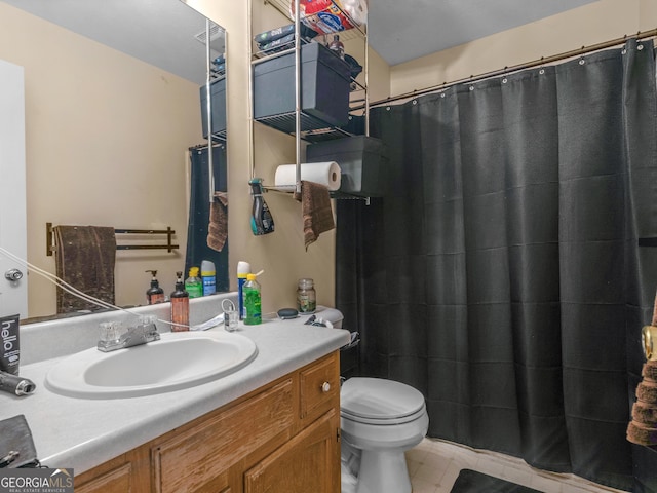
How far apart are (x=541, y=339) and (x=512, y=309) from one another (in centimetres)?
18

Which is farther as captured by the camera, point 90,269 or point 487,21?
point 487,21

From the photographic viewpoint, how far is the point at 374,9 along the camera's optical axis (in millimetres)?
1862

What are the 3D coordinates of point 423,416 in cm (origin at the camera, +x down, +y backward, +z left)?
(70, -144, -39)

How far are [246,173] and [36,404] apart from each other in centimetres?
101

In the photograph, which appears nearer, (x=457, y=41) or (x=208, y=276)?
(x=208, y=276)

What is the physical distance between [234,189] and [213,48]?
533mm

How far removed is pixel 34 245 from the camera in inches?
34.7

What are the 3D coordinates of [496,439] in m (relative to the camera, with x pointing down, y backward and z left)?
(0.97, -1.77, -0.85)

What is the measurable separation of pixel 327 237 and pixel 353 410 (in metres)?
0.90

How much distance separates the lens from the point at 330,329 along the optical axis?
1.18 meters

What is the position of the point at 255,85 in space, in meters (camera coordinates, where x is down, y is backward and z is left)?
(-0.66, -1.43, 0.30)

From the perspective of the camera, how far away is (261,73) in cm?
142

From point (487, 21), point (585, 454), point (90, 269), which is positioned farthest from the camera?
point (487, 21)

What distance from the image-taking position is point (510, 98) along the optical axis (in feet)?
5.55

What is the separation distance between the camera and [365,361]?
207 cm

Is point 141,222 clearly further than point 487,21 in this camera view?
No

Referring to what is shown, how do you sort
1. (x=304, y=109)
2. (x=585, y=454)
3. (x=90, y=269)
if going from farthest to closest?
(x=585, y=454), (x=304, y=109), (x=90, y=269)

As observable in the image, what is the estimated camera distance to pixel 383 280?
6.63ft

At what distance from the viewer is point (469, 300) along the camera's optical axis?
1812mm

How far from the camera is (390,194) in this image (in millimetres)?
1979

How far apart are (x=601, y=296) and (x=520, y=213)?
484mm

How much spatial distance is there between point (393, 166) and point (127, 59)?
4.39 feet
